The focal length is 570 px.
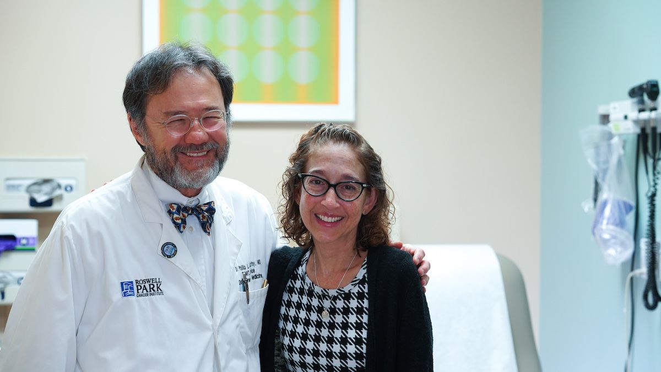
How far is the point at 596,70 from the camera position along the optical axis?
241 cm

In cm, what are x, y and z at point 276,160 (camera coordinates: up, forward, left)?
(12, 278, 26)

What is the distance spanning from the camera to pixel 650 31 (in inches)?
81.5

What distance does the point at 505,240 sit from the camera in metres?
2.90

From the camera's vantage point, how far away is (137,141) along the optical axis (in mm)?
1531

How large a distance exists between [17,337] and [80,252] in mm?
227

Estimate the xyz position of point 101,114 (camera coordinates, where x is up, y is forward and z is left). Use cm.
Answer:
(33, 268, 107)

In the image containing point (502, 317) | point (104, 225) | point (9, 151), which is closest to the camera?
point (104, 225)

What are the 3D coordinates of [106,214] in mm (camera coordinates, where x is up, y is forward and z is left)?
(-70, 1407, 552)

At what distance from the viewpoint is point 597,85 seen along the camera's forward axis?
2400 millimetres

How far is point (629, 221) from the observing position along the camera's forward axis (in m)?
2.19

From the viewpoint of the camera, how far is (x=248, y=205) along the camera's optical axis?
1.75 m

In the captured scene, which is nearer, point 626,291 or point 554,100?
point 626,291

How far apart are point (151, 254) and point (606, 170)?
5.67 ft

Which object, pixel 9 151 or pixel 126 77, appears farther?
pixel 9 151

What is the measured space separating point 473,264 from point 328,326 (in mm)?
908

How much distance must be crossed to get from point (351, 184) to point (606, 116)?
4.51 ft

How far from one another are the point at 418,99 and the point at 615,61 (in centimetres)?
89

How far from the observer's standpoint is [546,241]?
2.84 metres

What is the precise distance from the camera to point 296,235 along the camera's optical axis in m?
1.67

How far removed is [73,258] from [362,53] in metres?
1.84

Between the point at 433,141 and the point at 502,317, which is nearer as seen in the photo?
the point at 502,317

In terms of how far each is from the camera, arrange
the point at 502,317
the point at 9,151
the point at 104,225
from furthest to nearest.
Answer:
1. the point at 9,151
2. the point at 502,317
3. the point at 104,225
